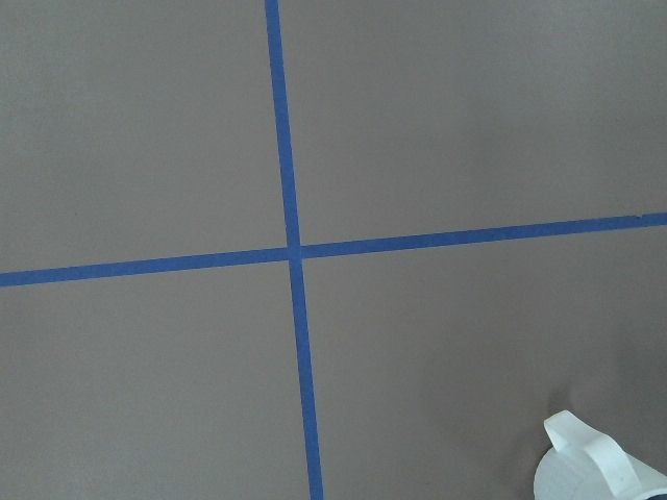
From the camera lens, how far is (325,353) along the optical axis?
0.364 m

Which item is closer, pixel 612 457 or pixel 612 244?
pixel 612 457

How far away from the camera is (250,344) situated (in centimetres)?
36.2

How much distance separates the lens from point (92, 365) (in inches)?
14.06

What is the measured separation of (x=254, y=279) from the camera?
0.362 metres

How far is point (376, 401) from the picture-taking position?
1.195ft

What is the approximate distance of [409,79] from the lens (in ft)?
1.210

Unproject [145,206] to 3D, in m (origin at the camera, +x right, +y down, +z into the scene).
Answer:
(-0.140, -0.034, 0.360)

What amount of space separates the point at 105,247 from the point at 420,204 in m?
0.237

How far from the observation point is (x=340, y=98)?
1.203 feet

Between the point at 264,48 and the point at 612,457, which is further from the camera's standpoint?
the point at 264,48

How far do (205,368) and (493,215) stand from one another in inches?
9.66

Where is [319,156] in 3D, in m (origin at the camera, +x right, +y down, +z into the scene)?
(-0.011, -0.073, 0.365)

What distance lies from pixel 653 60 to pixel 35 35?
472mm

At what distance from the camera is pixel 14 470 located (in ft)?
1.161

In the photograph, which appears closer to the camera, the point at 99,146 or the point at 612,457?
the point at 612,457

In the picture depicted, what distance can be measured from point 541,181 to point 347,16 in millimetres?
195

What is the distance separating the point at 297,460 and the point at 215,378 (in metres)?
0.087

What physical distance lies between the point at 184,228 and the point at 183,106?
9.1 cm

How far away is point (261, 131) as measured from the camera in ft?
1.194

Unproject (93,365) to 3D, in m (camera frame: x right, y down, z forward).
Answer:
(-0.177, 0.083, 0.357)
